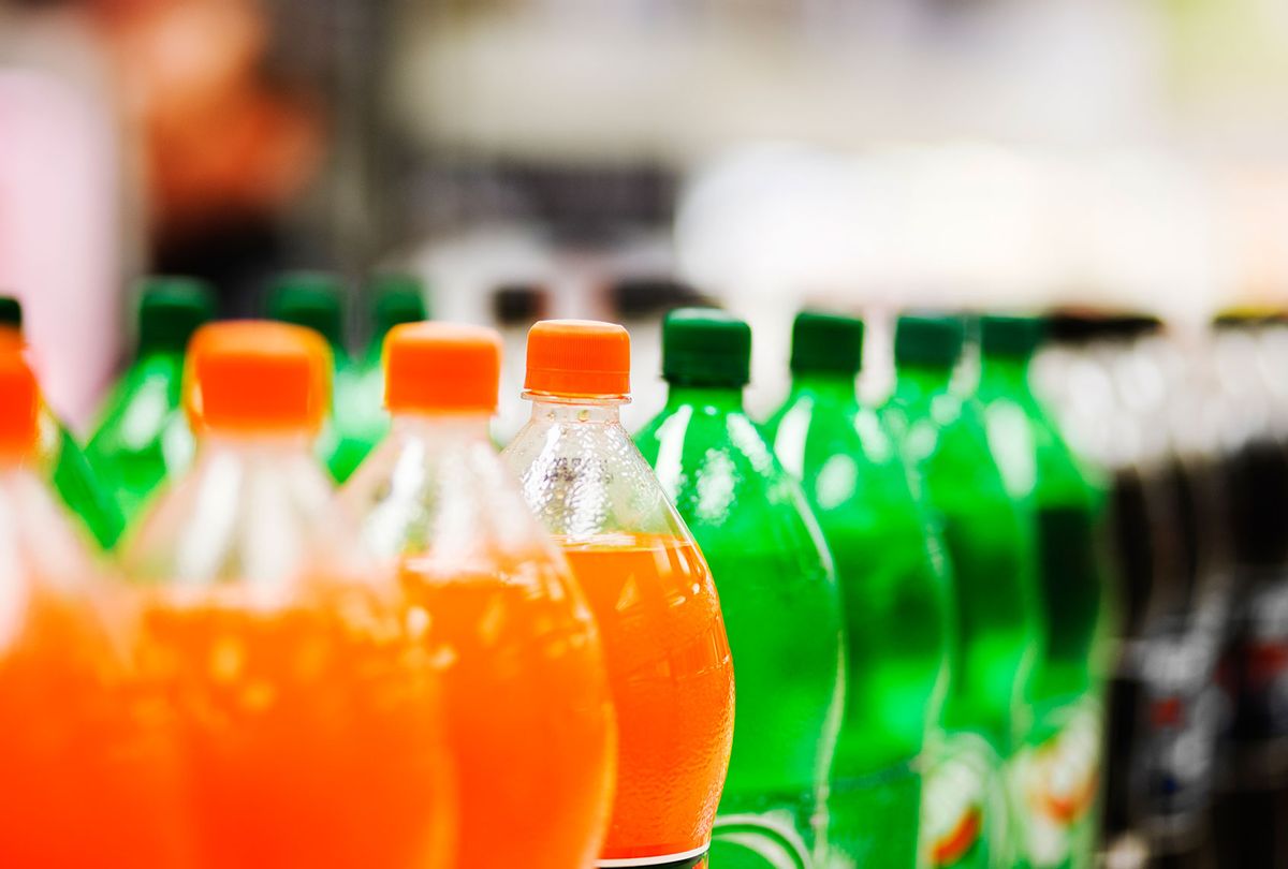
- the orange bottle cap near 258,378 width: 3.2cm.
- the green bottle cap near 704,348 width (real): 2.9cm.
- the green bottle cap near 704,348 camera depth: 71.1cm.
